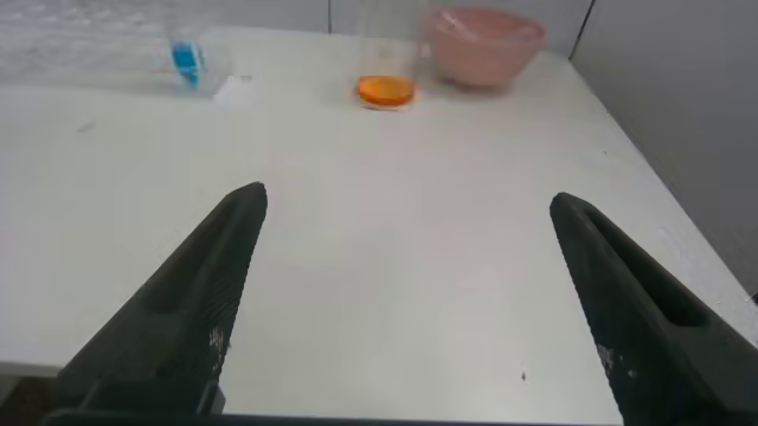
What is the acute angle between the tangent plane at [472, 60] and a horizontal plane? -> ~73 deg
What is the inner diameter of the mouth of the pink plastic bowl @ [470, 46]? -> ~140 millimetres
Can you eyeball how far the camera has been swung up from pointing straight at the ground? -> ~47 deg
